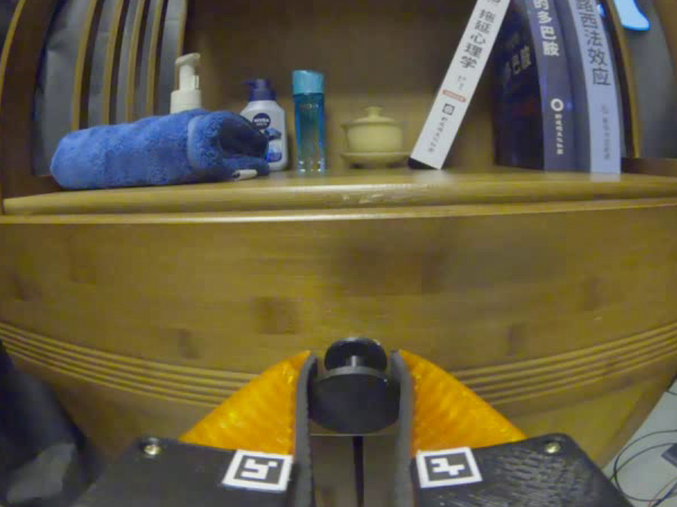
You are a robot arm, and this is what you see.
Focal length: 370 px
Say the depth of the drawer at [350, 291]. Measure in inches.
6.7
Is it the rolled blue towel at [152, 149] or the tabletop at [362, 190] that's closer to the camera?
tabletop
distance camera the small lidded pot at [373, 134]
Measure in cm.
39.7
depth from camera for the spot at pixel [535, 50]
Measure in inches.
10.3
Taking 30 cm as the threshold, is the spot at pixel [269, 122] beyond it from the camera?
yes
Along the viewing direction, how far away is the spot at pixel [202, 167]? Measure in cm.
24.1
